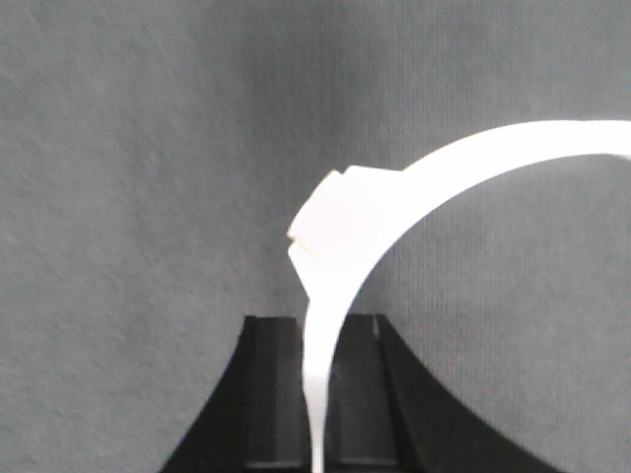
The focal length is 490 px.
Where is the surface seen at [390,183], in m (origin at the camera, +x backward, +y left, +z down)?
(-0.104, -0.016, -0.008)

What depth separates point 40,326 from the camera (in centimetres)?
26.1

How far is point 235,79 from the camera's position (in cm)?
24.6

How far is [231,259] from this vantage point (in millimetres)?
253

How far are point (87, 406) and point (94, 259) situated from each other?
3.14 inches

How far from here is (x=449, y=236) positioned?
0.806 ft

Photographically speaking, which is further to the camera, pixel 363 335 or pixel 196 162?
pixel 196 162

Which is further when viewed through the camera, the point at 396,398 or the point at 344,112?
the point at 344,112

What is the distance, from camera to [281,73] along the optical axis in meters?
0.244

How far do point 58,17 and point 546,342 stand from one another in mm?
297

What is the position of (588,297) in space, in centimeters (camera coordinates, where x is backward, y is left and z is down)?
(-24.4, -13.5, 3.8)

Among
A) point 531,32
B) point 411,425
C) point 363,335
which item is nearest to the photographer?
point 411,425

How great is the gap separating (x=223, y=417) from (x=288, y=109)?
0.609 feet

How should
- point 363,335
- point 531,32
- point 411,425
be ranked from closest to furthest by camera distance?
point 411,425
point 363,335
point 531,32

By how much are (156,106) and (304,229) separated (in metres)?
0.173

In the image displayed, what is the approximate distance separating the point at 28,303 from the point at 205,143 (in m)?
0.128

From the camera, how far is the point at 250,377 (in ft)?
0.309

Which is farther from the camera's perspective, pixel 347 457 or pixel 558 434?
pixel 558 434

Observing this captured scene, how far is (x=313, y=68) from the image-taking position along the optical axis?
243mm

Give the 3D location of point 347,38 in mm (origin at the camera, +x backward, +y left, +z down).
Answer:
(-241, -16, -90)

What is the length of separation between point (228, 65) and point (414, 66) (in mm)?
93

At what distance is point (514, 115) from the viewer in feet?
0.784

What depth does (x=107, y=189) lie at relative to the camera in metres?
0.254
